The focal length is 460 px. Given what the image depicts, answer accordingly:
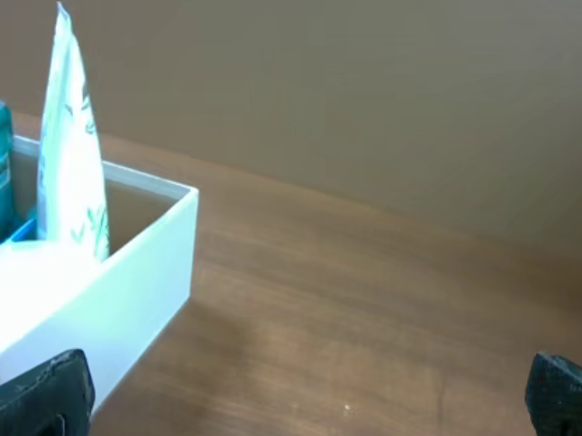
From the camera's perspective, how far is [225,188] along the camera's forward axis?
23.38 inches

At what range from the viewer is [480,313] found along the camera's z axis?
447 mm

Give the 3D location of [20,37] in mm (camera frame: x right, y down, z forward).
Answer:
(-371, -249, 641)

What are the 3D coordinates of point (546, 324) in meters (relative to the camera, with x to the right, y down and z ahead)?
(0.261, 0.109, 0.449)

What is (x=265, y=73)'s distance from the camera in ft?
1.90

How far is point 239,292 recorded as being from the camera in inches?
16.25

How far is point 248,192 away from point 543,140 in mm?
372

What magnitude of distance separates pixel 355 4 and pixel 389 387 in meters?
0.41

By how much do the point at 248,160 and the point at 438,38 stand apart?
293 mm

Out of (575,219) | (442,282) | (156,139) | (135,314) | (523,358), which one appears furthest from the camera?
(156,139)

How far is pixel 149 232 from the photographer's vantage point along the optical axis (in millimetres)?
288

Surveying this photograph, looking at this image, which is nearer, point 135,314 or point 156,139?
point 135,314

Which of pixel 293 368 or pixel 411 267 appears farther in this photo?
pixel 411 267

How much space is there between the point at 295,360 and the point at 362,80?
1.161 feet

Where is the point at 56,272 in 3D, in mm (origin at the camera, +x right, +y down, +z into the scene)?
(-133, 31, 268)

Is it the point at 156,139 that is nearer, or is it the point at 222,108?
the point at 222,108

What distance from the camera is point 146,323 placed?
324 mm

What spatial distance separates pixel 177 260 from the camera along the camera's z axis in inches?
13.54

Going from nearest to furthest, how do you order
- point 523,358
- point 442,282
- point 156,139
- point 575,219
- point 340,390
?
point 340,390, point 523,358, point 442,282, point 575,219, point 156,139

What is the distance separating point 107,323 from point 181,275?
9.7 centimetres

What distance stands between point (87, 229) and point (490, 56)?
1.487 feet

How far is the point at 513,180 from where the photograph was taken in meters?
0.56

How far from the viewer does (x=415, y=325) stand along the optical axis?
41.4cm
